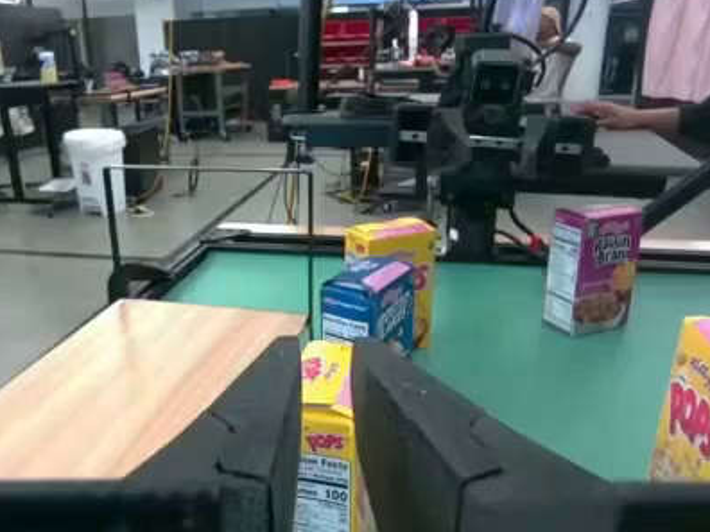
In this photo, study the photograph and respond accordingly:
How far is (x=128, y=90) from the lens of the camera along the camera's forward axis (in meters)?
4.661

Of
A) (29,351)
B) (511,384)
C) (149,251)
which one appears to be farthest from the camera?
(149,251)

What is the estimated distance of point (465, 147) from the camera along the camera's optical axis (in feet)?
1.750

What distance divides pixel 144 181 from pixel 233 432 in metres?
4.735

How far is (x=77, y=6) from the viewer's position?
16.158ft

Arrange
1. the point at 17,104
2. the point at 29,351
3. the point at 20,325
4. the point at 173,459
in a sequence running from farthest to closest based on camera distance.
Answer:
the point at 17,104 → the point at 20,325 → the point at 29,351 → the point at 173,459

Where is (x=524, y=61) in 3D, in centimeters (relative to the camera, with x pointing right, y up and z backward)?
(16.0, 19.7, -58.2)

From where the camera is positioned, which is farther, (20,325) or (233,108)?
(233,108)

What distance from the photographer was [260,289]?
70.1 cm

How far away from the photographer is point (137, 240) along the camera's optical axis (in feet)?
11.596

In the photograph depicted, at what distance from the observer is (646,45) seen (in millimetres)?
5407

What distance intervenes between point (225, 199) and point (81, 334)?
4.070m

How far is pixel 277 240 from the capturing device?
0.853m

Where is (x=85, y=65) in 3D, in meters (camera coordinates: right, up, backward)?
(-2.174, 1.624, -4.407)

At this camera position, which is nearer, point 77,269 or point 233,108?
point 77,269

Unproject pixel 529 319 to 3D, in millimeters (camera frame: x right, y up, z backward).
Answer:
(178, -56, -635)

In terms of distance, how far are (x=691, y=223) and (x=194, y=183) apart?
11.413 ft

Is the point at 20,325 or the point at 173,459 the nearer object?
the point at 173,459

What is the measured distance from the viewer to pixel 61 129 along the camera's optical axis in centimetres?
457.4

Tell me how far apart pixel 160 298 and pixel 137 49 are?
5162 mm

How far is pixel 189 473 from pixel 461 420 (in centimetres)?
3.4

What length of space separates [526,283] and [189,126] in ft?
16.905

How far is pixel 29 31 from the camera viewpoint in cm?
399.5
